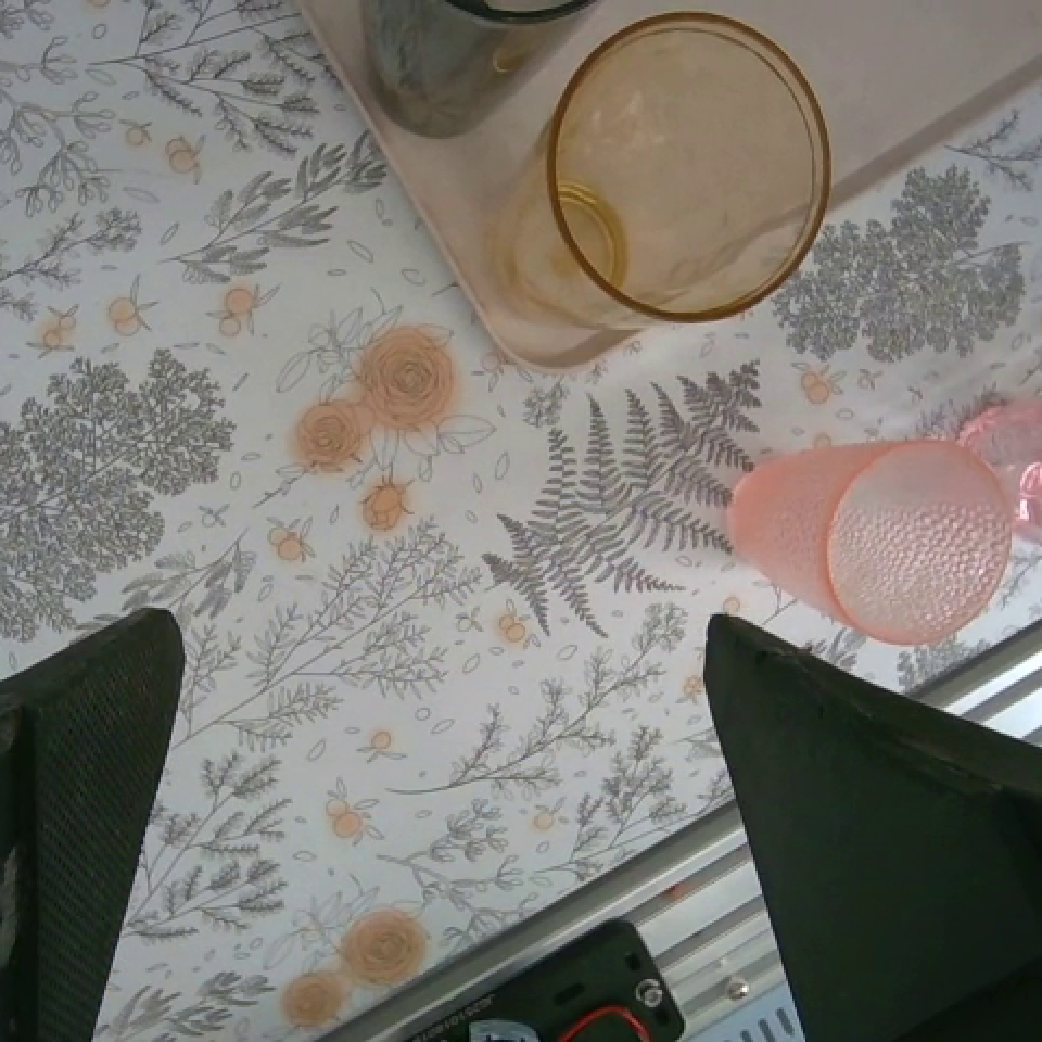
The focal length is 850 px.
Work out the camera-relative left/right, up/down and forward/back move that takes the tray seen at (901, 70) to the spot where the tall orange tumbler seen at (886, 532) is. Use millimetres. No need to be exact. -> 47 to the left; 211 down; 72 back
Can you confirm whether the tall orange tumbler is wider than 100mm? -> no
